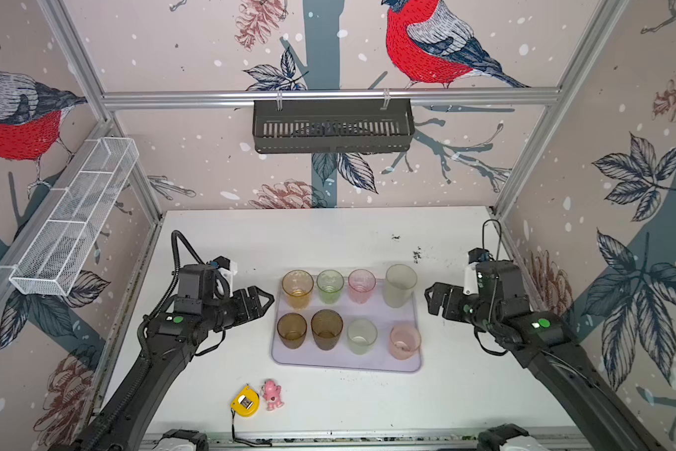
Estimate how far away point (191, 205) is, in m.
1.24
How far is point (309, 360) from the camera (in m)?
0.89
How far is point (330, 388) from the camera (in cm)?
85.9
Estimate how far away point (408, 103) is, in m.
0.91
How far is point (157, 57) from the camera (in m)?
0.89
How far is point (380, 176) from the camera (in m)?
1.18
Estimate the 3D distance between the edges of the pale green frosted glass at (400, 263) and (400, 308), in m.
0.14
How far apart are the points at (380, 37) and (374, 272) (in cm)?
58.3
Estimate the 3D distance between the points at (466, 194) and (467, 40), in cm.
49.5
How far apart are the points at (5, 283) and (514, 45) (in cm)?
118.8
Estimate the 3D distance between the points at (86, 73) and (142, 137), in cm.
21.3
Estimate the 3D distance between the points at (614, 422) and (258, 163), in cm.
98.3
